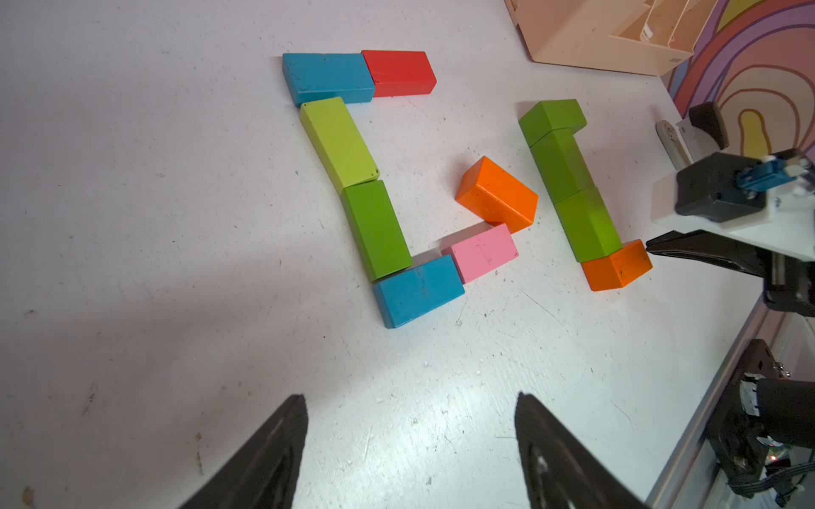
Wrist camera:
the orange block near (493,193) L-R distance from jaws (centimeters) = right by 7
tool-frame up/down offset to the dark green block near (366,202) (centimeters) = up by 3
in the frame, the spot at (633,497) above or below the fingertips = below
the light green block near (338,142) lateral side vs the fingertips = left
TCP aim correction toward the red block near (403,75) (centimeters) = left by 0, up by 10
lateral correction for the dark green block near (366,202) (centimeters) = left by 3
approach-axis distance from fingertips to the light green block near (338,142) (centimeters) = 14
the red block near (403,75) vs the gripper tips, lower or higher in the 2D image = higher
